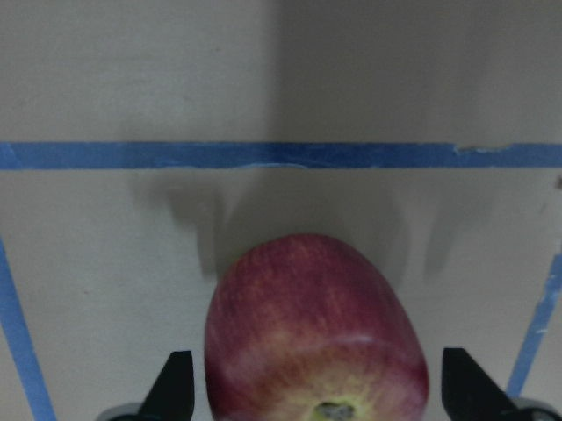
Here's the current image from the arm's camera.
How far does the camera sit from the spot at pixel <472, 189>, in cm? 16.3 cm
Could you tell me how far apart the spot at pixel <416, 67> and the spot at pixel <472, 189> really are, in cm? 5.6 cm
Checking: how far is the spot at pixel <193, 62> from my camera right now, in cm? 13.1 cm
